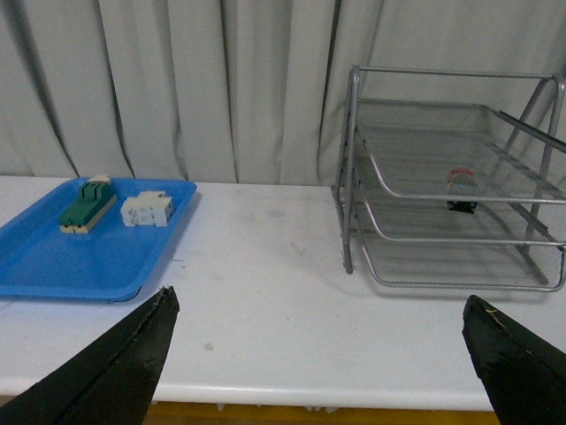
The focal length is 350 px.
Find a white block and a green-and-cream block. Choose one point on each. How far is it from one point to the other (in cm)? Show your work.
White block: at (147, 209), depth: about 60.4 cm
Green-and-cream block: at (87, 204), depth: about 62.0 cm
Difference across the image: about 11.4 cm
Depth difference = 62.0 - 60.4 = 1.6 cm
Straight-line distance = sqrt(difference across the image^2 + depth difference^2) = sqrt(11.4^2 + 1.6^2) = 11.5 cm
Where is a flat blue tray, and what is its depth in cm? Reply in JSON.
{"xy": [85, 251], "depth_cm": 54.5}
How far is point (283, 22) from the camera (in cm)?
57.6
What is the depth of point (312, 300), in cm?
46.4
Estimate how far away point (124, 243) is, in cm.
56.6
